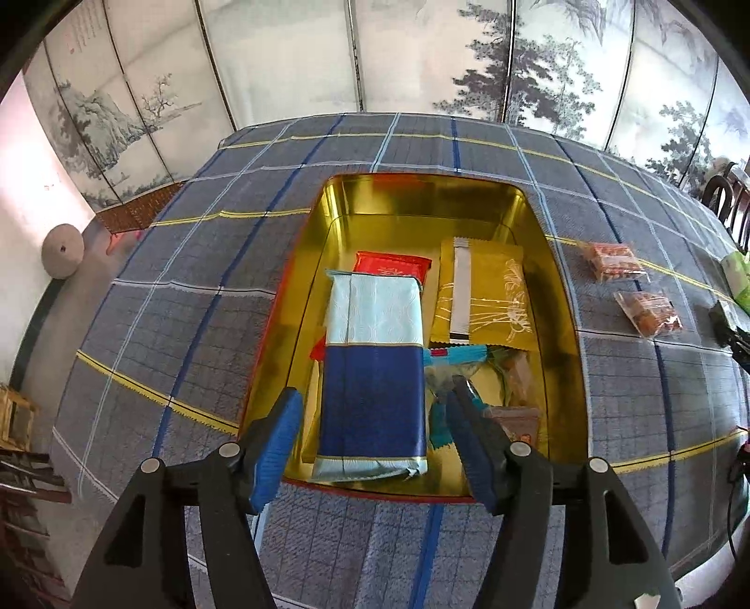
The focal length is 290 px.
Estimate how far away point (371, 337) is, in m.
0.153
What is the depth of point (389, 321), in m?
0.157
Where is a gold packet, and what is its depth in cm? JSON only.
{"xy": [483, 300], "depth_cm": 18.4}
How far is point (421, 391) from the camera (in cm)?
14.1
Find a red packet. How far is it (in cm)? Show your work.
Pixel: (392, 265)
Edge pixels: (356, 258), (427, 271)
Span in the image = sqrt((427 - 356)^2 + (271 - 258)^2) = 72 px
Real span ≈ 5.6 cm
Distance = focal length * real span / span in the image = 290 * 5.6 / 72 = 22.6 cm
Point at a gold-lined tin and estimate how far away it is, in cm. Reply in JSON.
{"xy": [422, 192], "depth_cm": 23.5}
